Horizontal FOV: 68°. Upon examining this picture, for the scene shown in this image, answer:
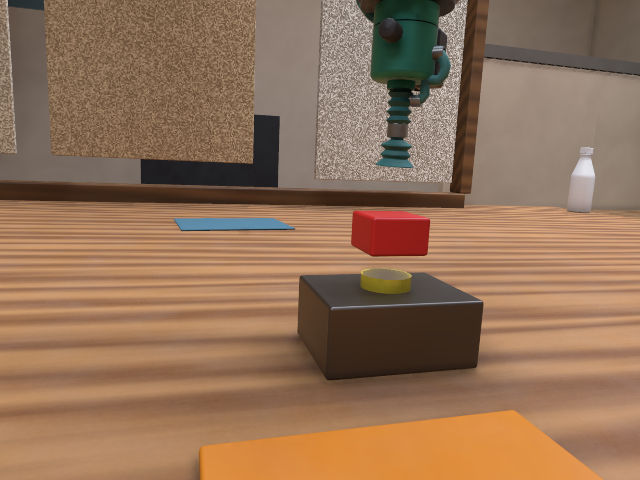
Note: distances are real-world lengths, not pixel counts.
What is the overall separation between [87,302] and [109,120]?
75.9cm

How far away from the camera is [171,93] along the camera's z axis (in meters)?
1.009

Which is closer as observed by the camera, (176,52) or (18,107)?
(176,52)

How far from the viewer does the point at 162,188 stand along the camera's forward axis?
110.4cm

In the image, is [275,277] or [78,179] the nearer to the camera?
[275,277]

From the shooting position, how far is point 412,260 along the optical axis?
569mm

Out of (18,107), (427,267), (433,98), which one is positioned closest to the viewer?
(427,267)

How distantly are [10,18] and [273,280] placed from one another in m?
3.604

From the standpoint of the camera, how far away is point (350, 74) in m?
1.087

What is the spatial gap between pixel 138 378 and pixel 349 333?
0.109 meters

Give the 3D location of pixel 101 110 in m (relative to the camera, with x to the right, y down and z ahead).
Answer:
(-0.458, -0.271, 0.997)

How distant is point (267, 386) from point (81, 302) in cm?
19.5

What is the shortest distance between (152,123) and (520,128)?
2.032m

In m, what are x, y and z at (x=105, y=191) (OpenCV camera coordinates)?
(-0.483, -0.109, 1.073)

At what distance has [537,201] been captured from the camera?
8.402ft

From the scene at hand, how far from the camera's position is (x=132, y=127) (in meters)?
1.010

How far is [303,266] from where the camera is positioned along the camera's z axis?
0.511 m

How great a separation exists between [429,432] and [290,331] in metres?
0.139

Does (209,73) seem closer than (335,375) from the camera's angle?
No

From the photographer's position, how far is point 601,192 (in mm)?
2664

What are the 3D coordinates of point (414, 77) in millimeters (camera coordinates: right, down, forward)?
(57, -98, 286)

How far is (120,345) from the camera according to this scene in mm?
281

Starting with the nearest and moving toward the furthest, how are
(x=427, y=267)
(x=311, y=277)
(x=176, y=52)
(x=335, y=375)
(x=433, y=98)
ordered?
1. (x=335, y=375)
2. (x=311, y=277)
3. (x=427, y=267)
4. (x=176, y=52)
5. (x=433, y=98)
